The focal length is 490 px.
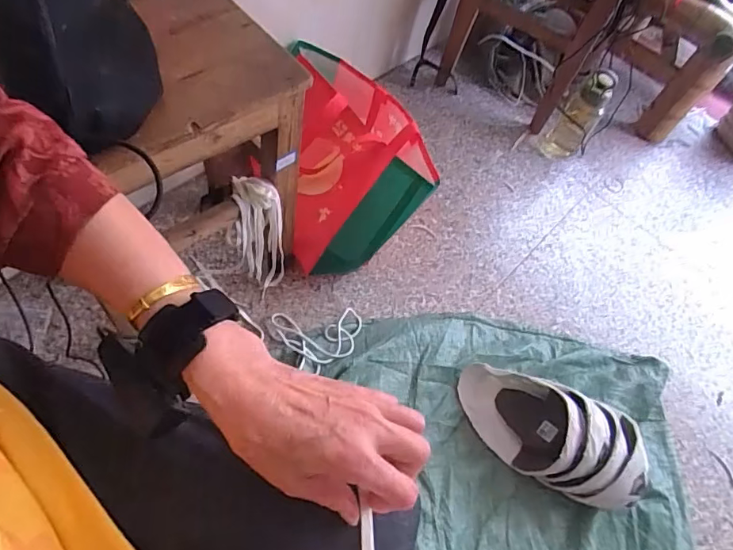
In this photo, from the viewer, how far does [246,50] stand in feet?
1.86

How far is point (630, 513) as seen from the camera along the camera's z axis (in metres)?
0.76

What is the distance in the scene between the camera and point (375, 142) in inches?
36.58

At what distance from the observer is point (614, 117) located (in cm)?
123.9

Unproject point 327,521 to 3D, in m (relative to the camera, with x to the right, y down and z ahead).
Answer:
(-0.026, 0.165, 0.326)

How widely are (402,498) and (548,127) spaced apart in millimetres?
1100

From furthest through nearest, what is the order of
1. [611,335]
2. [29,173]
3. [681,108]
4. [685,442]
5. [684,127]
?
1. [684,127]
2. [681,108]
3. [611,335]
4. [685,442]
5. [29,173]

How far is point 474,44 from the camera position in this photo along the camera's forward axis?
4.189 ft

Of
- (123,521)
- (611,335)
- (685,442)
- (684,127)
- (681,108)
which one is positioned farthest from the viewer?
(684,127)

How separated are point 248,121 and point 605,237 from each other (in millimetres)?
832

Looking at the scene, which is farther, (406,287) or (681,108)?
(681,108)

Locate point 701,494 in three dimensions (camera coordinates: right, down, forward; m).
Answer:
(0.554, 0.362, 0.802)

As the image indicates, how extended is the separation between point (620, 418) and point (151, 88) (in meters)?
0.80

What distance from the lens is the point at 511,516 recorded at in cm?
75.8

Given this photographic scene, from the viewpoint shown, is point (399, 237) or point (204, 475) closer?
point (204, 475)

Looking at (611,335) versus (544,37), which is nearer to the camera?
(611,335)

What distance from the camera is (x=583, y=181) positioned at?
1154 millimetres

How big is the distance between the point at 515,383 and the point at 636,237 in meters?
0.50

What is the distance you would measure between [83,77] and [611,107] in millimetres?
1190

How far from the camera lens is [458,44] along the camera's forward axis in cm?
123.3

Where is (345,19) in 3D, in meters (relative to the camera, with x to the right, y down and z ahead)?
(-0.049, -0.611, 1.174)

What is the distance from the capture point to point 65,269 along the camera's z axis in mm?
297

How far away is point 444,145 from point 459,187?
137mm
